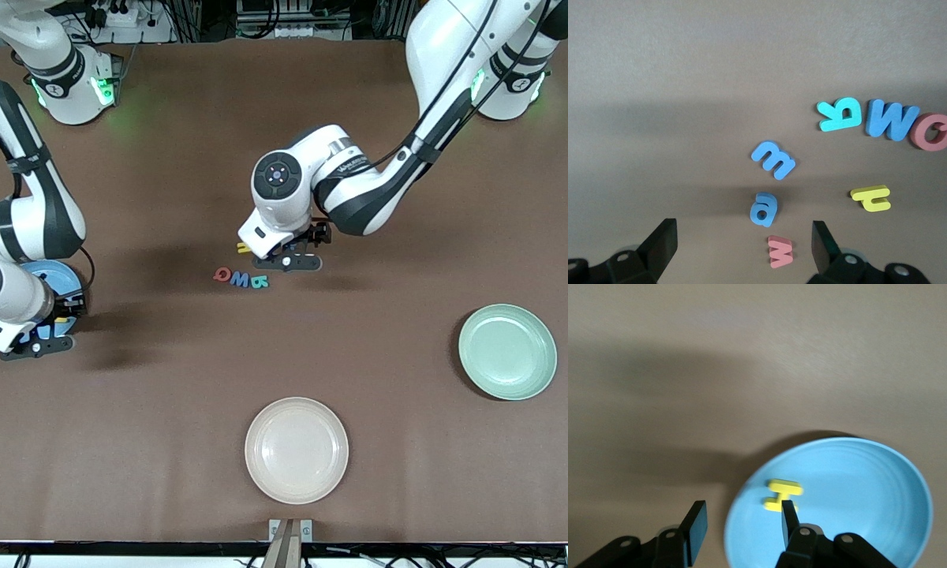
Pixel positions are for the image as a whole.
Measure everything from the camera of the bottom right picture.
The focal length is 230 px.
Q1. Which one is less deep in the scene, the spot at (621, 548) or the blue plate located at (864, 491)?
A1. Closer: the spot at (621, 548)

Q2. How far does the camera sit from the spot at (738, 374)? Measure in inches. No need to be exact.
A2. Looks like 8 inches.

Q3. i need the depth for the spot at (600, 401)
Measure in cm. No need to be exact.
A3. Maybe 19 centimetres.

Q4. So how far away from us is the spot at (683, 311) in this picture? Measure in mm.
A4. Maybe 176 millimetres.

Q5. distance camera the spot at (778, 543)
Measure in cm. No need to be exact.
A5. 23 centimetres from the camera.

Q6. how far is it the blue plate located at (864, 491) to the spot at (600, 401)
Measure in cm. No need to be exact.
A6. 26 centimetres

